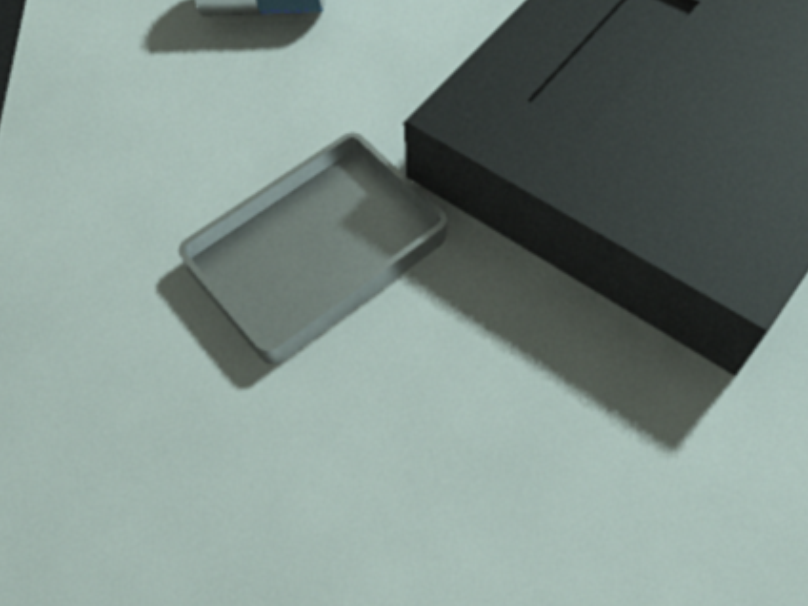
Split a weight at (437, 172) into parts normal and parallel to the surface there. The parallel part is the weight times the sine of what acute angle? 90 deg
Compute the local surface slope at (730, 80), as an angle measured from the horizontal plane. 0 deg
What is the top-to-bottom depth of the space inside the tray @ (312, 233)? 8 millimeters
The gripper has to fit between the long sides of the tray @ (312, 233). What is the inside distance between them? 50 millimeters
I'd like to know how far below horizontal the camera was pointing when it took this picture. 60 deg
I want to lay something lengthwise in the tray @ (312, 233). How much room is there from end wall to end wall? 74 millimeters
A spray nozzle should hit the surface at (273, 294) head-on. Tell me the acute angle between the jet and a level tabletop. 90 deg
